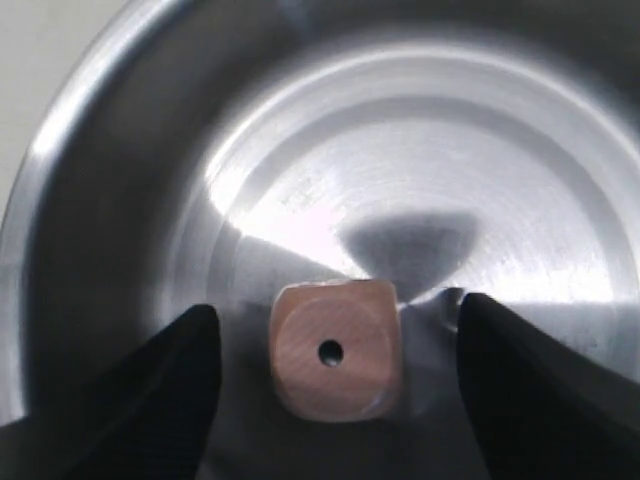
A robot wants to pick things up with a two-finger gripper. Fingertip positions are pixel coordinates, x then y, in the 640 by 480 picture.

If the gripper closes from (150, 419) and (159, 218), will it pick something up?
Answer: No

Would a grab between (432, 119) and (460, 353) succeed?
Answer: No

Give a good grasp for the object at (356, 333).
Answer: [[247, 334], [447, 331]]

